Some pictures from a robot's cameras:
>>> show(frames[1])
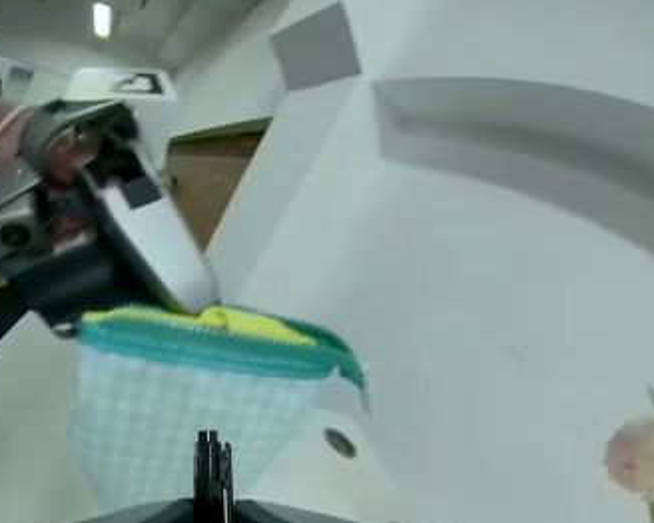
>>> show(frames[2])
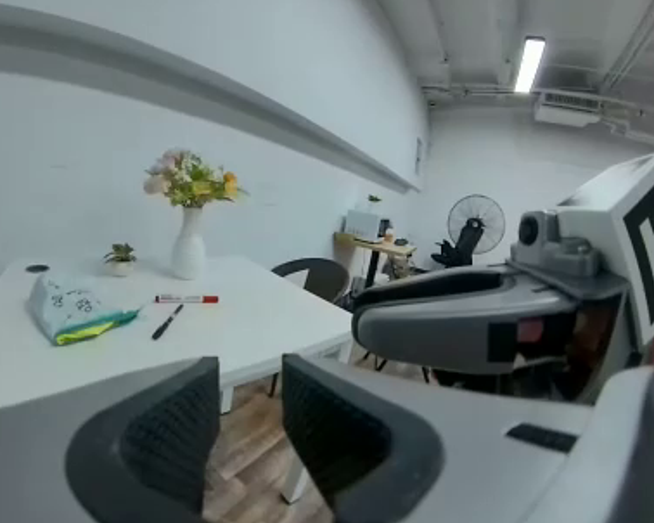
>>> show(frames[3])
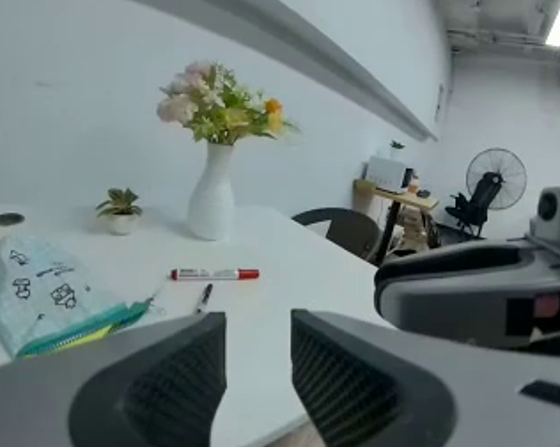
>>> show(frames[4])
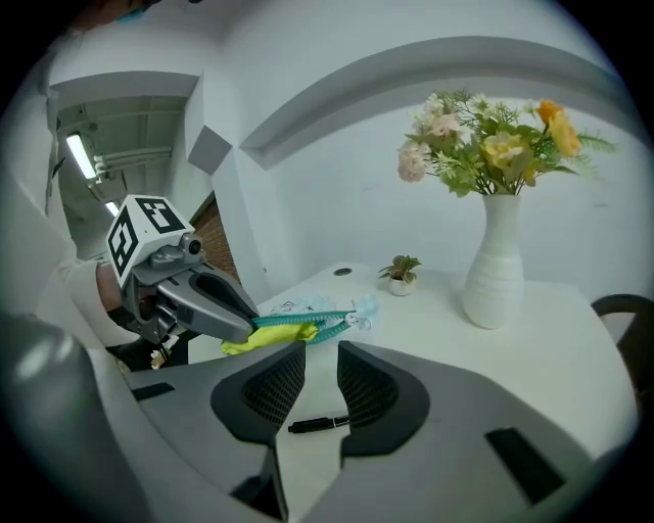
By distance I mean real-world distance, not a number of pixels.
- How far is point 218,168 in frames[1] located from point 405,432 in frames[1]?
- About 1673 millimeters.
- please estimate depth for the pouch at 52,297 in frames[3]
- About 227 millimeters.
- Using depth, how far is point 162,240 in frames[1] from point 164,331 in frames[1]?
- About 43 millimeters.
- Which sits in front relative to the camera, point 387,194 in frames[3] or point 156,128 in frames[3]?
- Point 156,128 in frames[3].
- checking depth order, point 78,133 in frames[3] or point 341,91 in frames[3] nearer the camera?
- Point 78,133 in frames[3].
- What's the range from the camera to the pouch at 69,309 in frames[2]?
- About 288 millimeters.
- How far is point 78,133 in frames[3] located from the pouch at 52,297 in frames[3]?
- About 556 millimeters.
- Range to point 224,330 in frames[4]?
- About 118 millimeters.
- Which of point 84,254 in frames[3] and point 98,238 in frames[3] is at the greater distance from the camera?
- Point 98,238 in frames[3].
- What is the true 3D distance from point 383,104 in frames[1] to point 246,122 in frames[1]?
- About 792 millimeters.
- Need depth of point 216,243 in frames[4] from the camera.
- About 1496 millimeters.
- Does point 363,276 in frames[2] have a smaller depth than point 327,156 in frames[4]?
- No.
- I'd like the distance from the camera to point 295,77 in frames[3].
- About 1142 millimeters.
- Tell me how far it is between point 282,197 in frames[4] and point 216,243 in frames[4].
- About 1194 millimeters.
